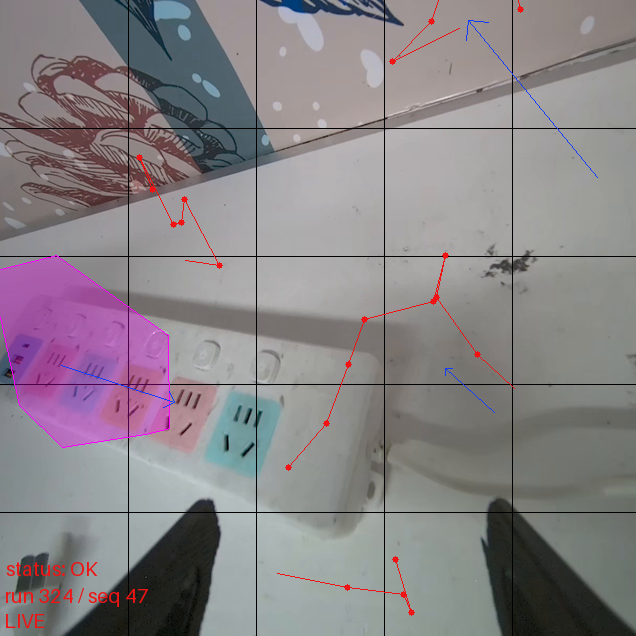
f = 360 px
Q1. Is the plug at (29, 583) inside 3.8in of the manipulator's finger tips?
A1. No.

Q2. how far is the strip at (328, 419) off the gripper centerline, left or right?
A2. 0.4in left.

